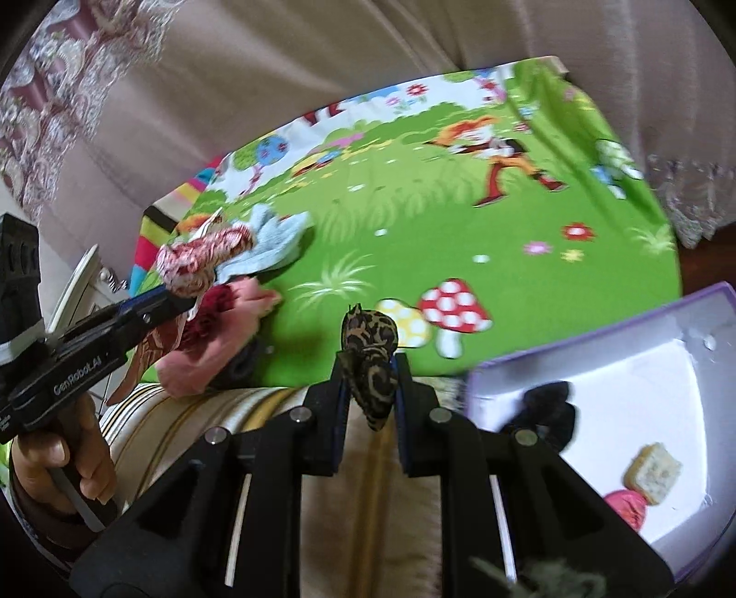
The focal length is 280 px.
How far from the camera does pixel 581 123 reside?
23.9cm

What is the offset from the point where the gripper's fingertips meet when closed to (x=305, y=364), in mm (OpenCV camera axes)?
(-62, 36, 120)

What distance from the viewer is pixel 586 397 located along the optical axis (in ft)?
0.541

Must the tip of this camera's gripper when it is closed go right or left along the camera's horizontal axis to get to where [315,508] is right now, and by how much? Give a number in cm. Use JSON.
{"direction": "left", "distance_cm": 2.9}

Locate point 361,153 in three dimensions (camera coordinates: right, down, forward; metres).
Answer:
(-0.019, -0.242, 0.479)

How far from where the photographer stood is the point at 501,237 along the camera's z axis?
0.250m

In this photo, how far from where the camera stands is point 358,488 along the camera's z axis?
0.387 ft

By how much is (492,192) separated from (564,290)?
149mm

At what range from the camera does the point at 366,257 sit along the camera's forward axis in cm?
30.0

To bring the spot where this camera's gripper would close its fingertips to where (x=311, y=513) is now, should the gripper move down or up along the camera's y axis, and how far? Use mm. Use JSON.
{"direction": "down", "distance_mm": 75}

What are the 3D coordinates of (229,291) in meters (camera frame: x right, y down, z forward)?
(-0.158, 0.006, 0.287)

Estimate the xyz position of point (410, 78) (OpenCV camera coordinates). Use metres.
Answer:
(0.090, -0.476, 0.520)

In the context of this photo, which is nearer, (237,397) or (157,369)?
(237,397)

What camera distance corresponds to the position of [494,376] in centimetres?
18.5

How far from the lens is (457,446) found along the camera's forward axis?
63 millimetres

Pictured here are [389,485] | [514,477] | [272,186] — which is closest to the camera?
[514,477]

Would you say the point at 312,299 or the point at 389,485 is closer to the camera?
the point at 389,485

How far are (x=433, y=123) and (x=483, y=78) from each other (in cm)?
19.8

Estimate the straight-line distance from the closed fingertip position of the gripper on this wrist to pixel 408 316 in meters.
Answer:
0.114

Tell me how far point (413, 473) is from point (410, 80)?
704mm

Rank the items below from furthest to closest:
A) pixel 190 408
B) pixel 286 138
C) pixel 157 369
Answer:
pixel 286 138 → pixel 157 369 → pixel 190 408

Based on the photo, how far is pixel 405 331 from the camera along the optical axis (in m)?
0.231

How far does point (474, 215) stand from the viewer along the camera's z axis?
28.1 cm

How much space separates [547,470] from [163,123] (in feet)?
2.927

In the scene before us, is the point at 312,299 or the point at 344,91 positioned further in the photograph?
the point at 344,91

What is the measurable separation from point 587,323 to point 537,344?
47 millimetres

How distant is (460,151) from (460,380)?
31.6 centimetres
